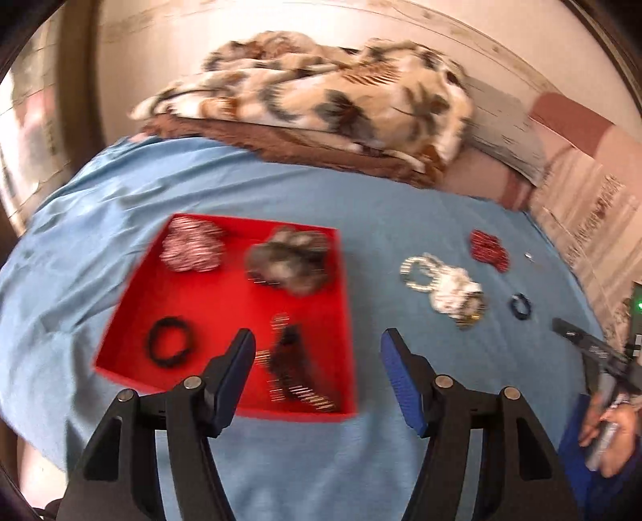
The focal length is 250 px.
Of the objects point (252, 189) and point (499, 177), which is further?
point (499, 177)

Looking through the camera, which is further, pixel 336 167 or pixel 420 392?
pixel 336 167

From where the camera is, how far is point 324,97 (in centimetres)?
43.7

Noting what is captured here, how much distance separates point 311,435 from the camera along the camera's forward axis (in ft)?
0.584

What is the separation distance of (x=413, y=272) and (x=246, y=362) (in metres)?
0.305

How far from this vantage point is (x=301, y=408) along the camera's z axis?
191 mm

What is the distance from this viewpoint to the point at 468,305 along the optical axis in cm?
28.6

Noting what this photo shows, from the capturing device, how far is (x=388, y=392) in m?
0.217

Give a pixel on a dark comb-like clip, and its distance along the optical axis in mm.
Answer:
(297, 373), 187 mm

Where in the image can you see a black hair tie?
[171,347]

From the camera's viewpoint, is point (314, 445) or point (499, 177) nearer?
point (314, 445)

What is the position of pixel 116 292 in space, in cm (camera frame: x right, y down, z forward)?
(-25.0, 3.0, 22.8)

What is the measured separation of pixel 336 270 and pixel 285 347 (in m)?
0.120

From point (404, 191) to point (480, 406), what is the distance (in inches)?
21.34

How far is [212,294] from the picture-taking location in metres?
0.258

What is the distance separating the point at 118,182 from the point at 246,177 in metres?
0.312

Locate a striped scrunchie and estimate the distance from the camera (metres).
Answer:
[191,249], 0.261 metres

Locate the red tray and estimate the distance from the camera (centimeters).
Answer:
[169,381], 18.0 centimeters

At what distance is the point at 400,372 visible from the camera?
0.282ft

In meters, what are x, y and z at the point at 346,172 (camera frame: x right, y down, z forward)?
(0.063, -0.226, 0.546)

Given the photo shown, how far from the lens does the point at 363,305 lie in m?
0.292
